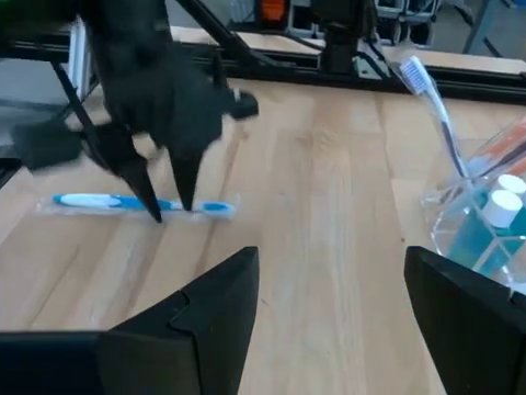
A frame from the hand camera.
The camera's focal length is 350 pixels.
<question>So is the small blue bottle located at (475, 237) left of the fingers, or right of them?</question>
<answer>right</answer>
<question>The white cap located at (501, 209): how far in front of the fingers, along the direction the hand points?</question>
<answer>about 0.152 m</answer>
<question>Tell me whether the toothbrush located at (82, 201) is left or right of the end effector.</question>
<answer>left</answer>
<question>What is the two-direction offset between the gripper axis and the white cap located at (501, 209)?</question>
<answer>0.144 m to the right, 0.045 m down</answer>
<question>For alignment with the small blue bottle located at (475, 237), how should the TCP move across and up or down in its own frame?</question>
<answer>0.144 m to the right, 0.083 m down</answer>
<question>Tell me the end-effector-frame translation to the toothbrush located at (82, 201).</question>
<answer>0.230 m to the left, 0.072 m down, 0.237 m forward</answer>
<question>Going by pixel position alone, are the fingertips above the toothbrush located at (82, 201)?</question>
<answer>no</answer>
